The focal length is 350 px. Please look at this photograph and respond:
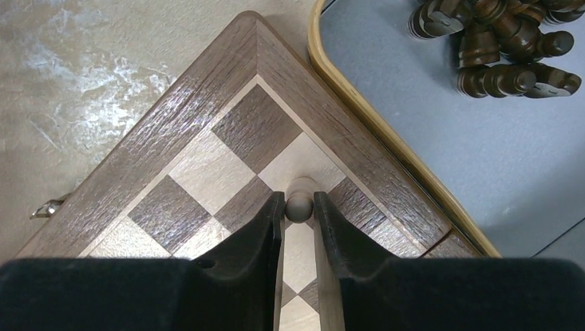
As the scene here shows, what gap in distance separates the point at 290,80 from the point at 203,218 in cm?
7.9

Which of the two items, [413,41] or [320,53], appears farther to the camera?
[413,41]

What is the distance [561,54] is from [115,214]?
219 mm

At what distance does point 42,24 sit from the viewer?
0.176 metres

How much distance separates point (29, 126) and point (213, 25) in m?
0.114

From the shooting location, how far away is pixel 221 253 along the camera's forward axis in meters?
0.082

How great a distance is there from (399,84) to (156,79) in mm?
126

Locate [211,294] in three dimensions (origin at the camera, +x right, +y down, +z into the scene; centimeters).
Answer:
(-1.0, 1.6, 4.4)

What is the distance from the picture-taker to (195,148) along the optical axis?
164 mm

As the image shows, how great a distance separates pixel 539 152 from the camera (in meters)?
0.183

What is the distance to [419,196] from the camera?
0.167 m

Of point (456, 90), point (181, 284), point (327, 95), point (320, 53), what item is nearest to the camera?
point (181, 284)

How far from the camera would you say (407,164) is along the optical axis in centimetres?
16.5

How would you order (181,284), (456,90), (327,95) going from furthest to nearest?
(456,90) → (327,95) → (181,284)

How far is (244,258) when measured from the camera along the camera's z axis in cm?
7.8

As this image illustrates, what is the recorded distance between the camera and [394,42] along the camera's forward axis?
174 mm

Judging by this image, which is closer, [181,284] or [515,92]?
[181,284]

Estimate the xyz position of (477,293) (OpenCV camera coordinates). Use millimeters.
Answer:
(17, 12, 31)

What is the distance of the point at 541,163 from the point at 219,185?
0.173 meters

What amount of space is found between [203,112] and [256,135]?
0.027 m

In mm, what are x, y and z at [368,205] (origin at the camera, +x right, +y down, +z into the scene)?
(37, 19, 168)

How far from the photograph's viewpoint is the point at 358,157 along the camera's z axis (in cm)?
16.3
